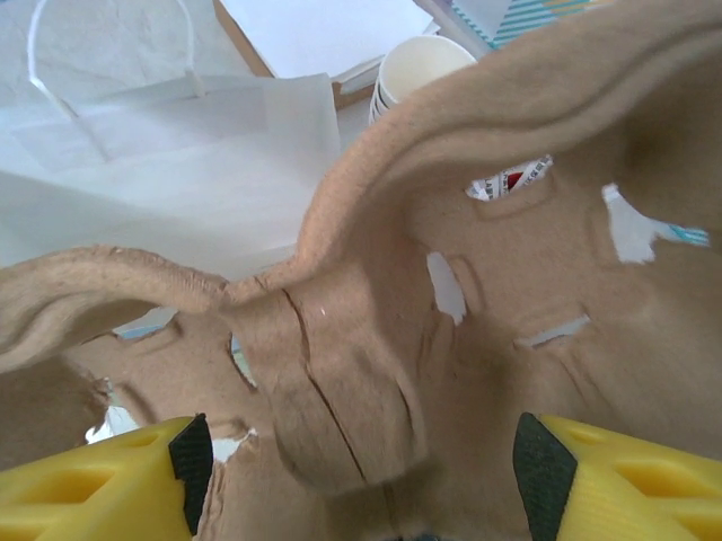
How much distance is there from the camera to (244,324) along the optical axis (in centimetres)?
8.6

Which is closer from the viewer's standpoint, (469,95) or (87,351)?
(469,95)

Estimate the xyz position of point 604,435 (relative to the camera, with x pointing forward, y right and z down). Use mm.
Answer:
(77, 43, 29)

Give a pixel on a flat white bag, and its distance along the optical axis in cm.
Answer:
[169, 135], 24.5 cm

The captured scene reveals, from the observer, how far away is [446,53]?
15.01 inches

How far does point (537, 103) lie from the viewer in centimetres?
6.9

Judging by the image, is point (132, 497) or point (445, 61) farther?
point (445, 61)

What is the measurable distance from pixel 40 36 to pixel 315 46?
34.9cm

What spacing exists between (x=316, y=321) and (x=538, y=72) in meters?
0.058

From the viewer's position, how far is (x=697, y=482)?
0.063 meters

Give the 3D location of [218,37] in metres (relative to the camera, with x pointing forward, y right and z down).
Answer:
(0.570, -0.178, -0.304)

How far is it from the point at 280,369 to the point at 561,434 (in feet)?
0.177

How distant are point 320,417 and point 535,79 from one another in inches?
2.92

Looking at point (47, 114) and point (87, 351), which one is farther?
point (47, 114)

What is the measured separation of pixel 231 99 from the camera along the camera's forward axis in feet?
0.772

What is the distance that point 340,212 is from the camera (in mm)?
73

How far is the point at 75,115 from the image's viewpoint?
22.3 centimetres

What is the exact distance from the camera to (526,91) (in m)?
0.068
